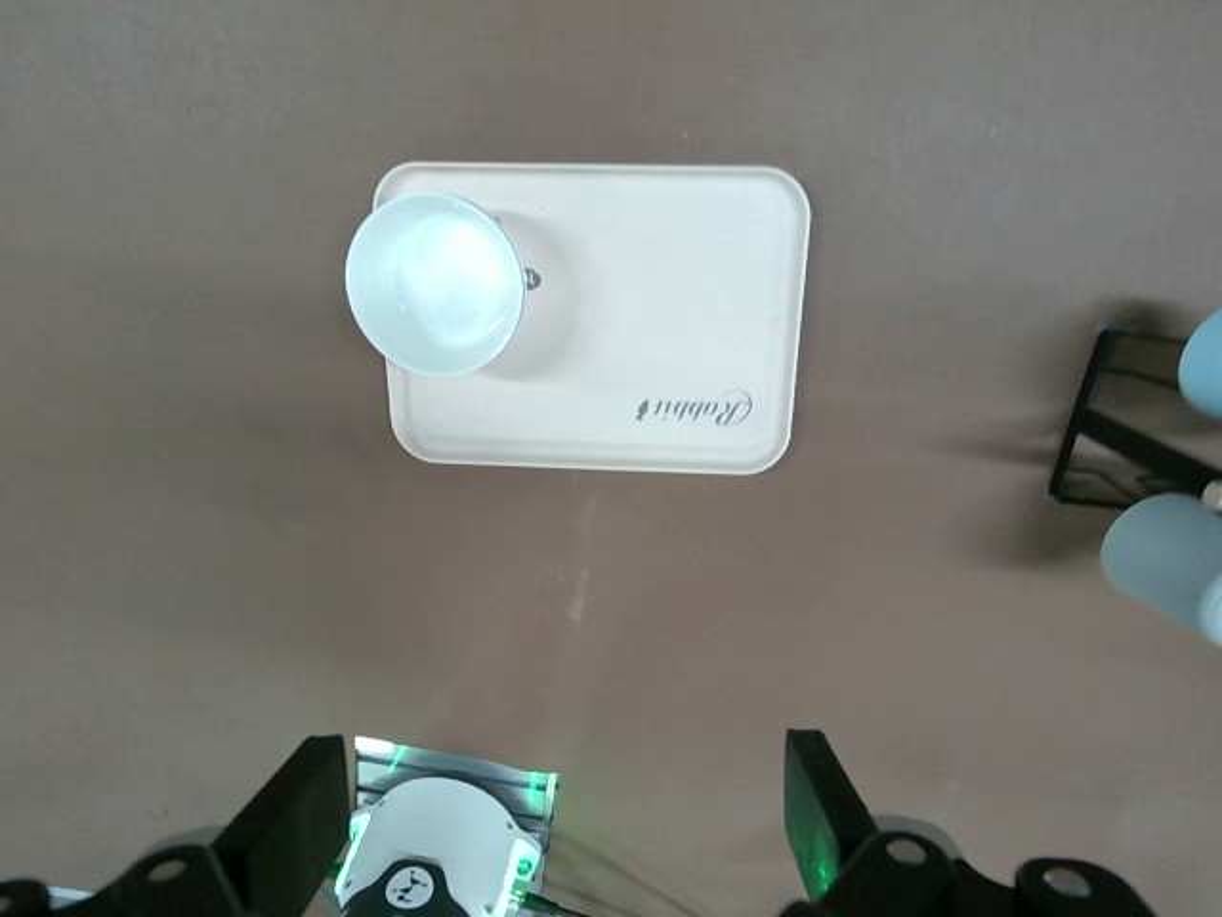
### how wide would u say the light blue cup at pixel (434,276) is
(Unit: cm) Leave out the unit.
12

